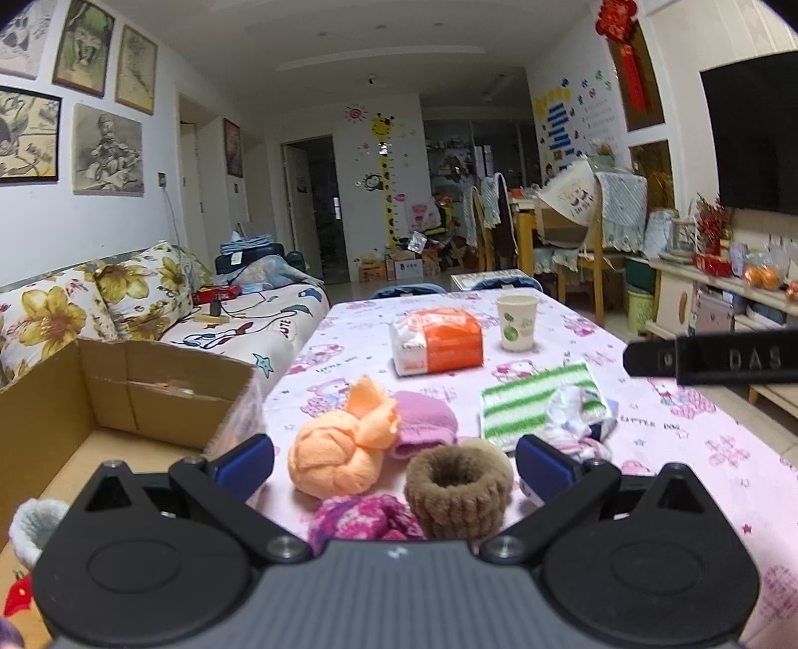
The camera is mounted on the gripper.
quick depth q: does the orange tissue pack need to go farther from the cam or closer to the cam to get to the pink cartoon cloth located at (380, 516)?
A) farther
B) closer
B)
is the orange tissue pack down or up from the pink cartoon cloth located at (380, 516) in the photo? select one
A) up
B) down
A)
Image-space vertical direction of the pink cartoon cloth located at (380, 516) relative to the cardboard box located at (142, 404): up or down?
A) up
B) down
B)
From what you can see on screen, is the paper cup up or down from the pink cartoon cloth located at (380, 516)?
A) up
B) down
A)
